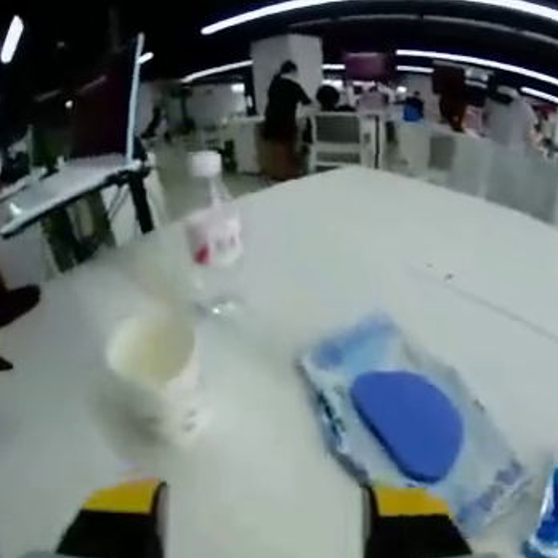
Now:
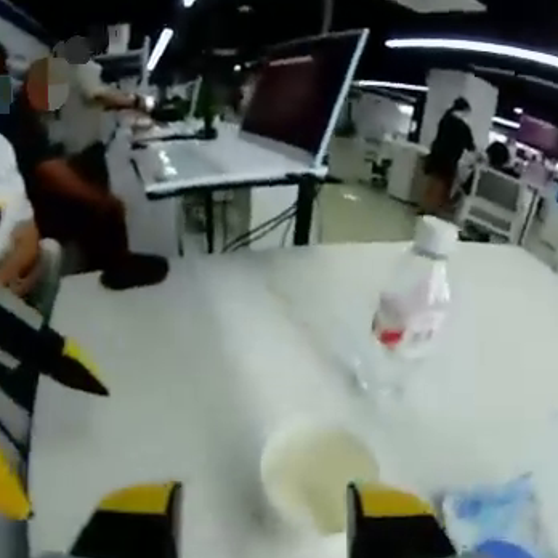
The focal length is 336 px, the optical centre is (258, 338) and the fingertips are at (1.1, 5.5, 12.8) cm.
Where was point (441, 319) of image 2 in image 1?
[238, 224]
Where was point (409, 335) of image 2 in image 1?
[213, 246]
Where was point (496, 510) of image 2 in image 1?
[359, 351]
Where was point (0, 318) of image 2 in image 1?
out of view
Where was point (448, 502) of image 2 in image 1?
[305, 360]
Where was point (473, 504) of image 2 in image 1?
[332, 353]
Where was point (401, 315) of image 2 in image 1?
[201, 233]
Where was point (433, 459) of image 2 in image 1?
[285, 338]
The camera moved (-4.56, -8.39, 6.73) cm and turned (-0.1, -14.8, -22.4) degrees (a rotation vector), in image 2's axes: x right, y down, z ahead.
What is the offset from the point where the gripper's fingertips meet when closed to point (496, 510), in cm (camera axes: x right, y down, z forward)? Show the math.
In image 1: (359, 351)
Lens distortion: too large to triangulate
Depth ≈ 20.0 cm
Right of the camera ≈ 19.8 cm
Down from the camera ≈ 14.4 cm
From the fingertips = (right, down, depth) - fingertips = (19.8, 14.4, 20.0) - (1.1, 5.5, 12.8) = (18.7, 8.9, 7.2) cm
Would the fingertips close on that exact spot? no
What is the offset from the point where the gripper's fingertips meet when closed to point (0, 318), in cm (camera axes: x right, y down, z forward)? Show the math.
In image 1: out of view, so can't triangulate
Depth ≈ 17.0 cm
Right of the camera ≈ -16.7 cm
Down from the camera ≈ -1.3 cm
From the fingertips = (right, down, depth) - fingertips = (-16.7, -1.3, 17.0) - (1.1, 5.5, 12.8) = (-17.8, -6.8, 4.2) cm
Would the fingertips close on that exact spot? no
